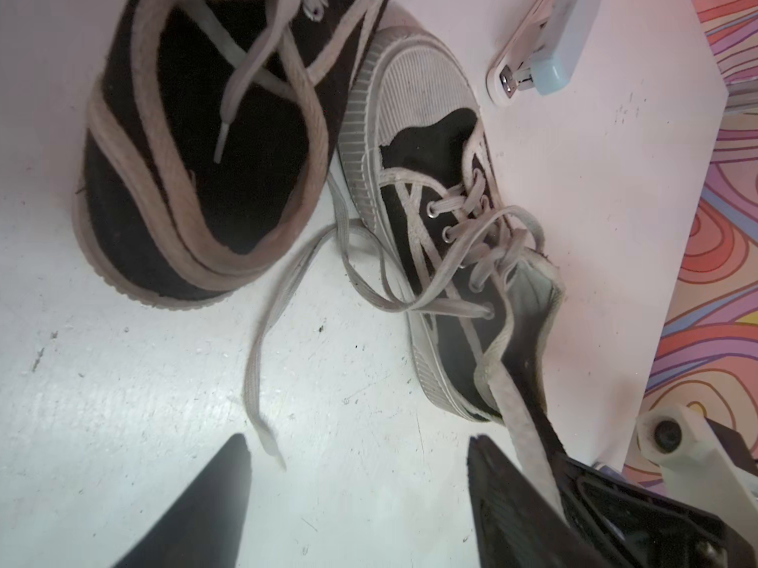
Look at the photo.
The separation between the fingertips and the shoe at pixel column 165, row 177 measures 89 mm.
